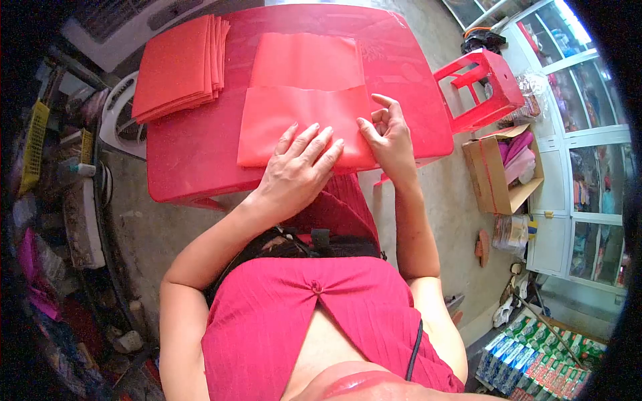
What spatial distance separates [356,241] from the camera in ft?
1.439

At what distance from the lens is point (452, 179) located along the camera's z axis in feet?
3.104

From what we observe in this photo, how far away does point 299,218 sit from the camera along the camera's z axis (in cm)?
39.5

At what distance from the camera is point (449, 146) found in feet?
1.217

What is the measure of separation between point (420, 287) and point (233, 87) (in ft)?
1.602

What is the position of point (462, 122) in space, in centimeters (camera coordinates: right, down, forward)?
(68.7, -41.4, 78.4)

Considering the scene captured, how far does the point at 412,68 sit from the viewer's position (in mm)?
356

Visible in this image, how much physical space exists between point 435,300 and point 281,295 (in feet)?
0.825

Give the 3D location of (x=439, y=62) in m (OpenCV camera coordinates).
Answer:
(0.749, -0.935, 0.929)

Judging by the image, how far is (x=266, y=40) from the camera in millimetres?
307

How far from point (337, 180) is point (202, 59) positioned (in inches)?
15.39

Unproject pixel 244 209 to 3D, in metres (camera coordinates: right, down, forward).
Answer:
(-0.106, 0.004, 0.265)

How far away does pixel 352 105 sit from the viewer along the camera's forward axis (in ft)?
1.037

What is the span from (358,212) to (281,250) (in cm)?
22.2

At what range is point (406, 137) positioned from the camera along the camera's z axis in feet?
0.876

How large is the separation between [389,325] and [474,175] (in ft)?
3.648

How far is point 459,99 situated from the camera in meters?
1.024
